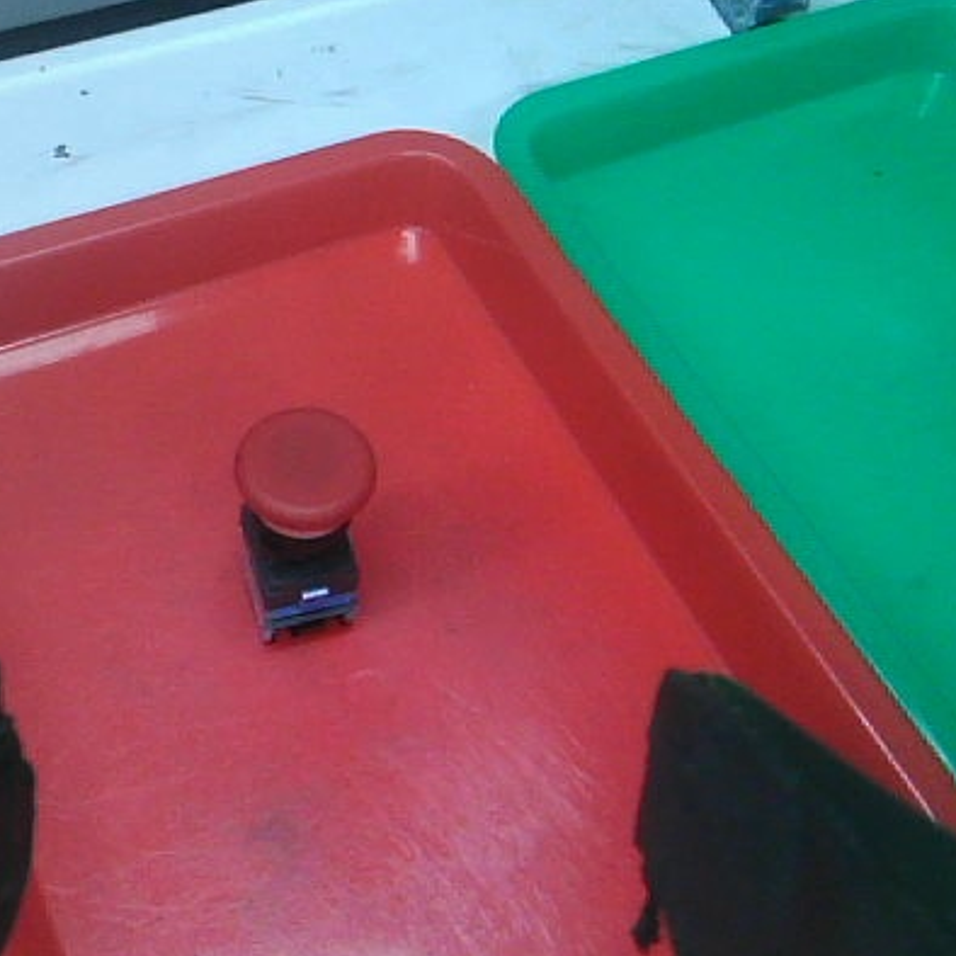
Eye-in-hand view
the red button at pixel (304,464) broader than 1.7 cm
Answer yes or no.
Yes.
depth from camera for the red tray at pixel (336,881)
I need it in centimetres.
33 cm.
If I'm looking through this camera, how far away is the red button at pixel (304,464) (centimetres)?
32 cm.
